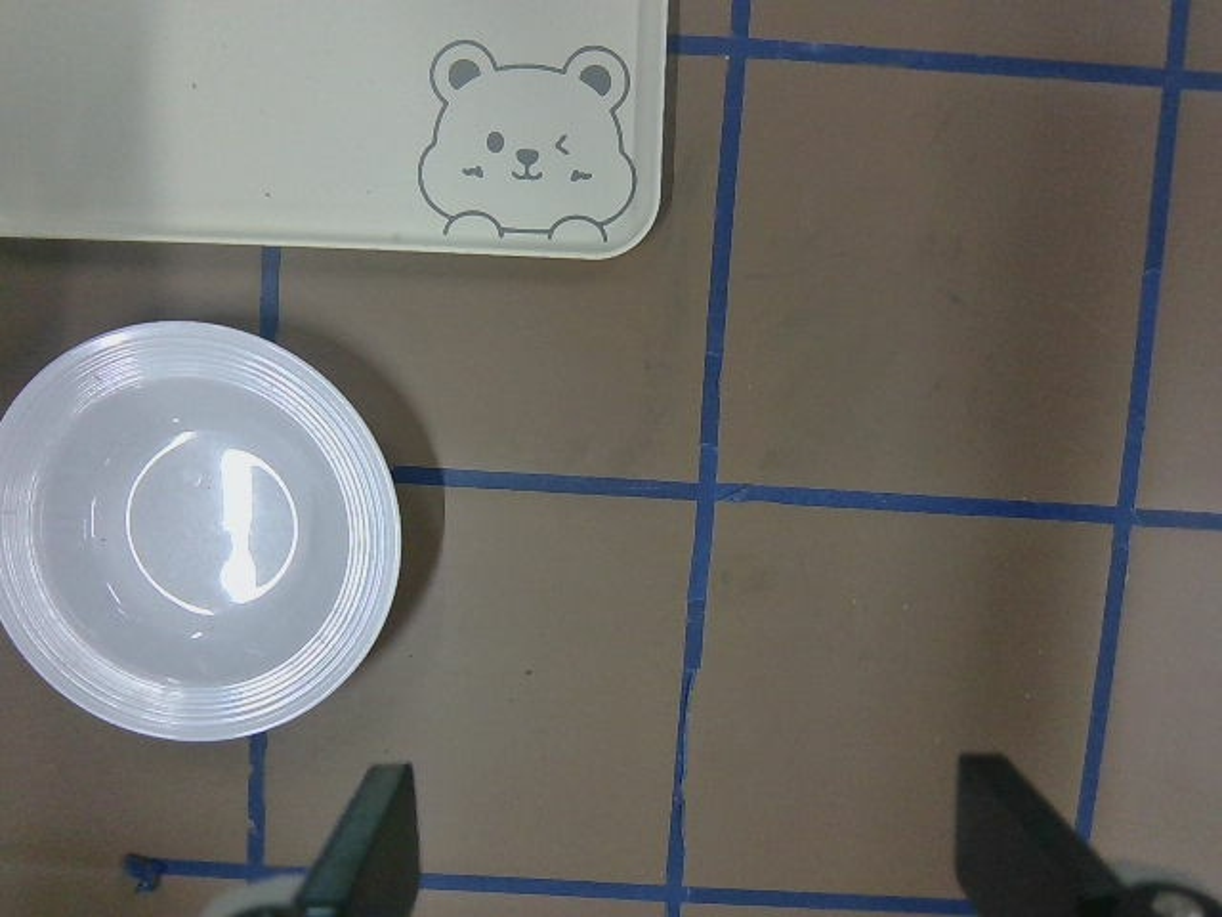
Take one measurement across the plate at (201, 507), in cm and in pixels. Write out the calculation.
Real size: about 22.2 cm
Opposite edges: (200, 323), (200, 738)
Size in pixels = 738 - 323 = 415 px
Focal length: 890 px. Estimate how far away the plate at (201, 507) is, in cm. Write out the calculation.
Distance from the camera = focal length * real size / size in pixels = 890 * 22.2 / 415 = 47.6 cm
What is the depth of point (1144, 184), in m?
0.481
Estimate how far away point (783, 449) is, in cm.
49.5
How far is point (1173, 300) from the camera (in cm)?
48.8
